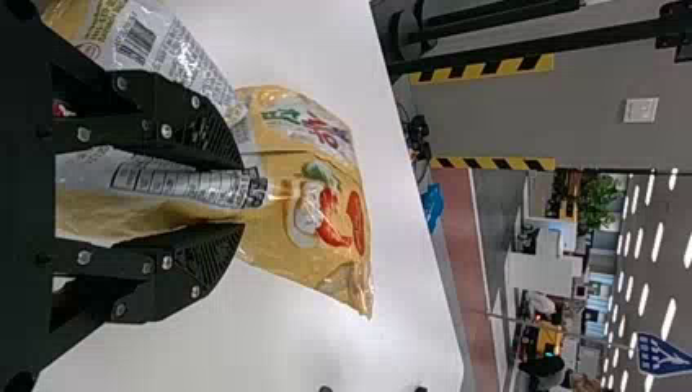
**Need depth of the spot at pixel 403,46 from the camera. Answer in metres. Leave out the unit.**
2.06

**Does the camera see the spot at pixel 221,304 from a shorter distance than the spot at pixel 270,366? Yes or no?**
yes

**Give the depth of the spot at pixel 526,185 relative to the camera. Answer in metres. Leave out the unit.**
6.69

